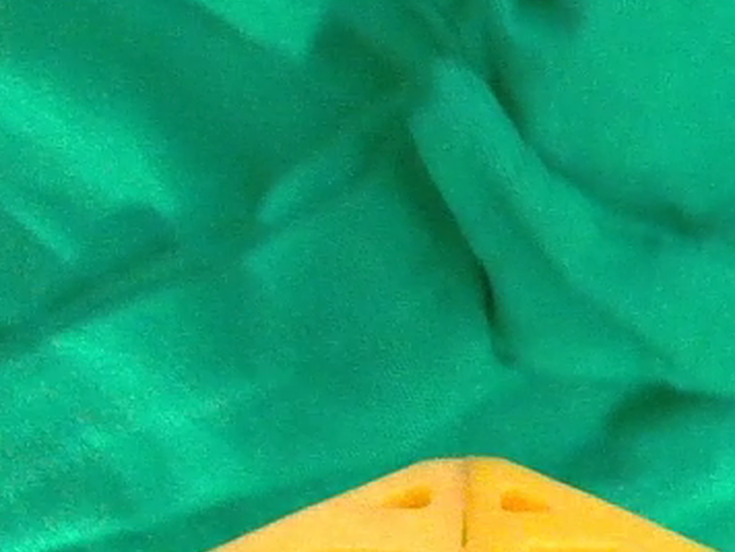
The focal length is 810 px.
the green cloth seen at (279, 137) relative offset (hand frame): Left: 1.3 inches; up: 0.7 inches; forward: 2.8 inches.
